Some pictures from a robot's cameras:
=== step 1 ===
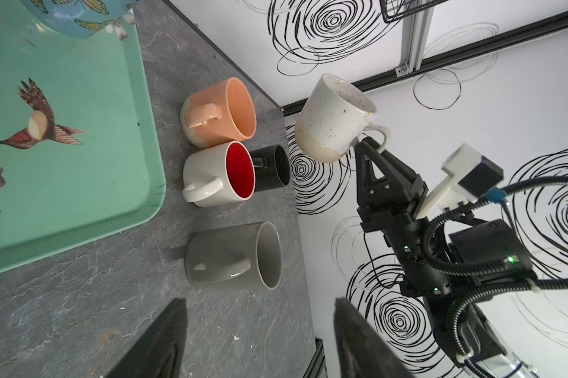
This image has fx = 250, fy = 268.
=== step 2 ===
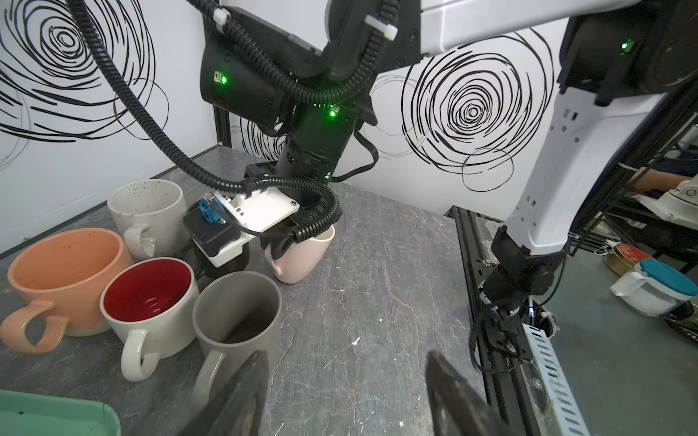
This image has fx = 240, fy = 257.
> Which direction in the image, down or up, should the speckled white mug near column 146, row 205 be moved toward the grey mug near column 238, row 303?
Down.
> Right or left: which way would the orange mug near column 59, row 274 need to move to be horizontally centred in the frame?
Right.
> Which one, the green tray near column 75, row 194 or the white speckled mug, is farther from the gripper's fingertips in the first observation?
The white speckled mug.
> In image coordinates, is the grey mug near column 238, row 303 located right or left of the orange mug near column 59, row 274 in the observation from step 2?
Right.
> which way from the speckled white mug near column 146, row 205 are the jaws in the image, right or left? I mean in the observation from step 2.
Right.
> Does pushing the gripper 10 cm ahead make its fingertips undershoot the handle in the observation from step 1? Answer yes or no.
Yes.
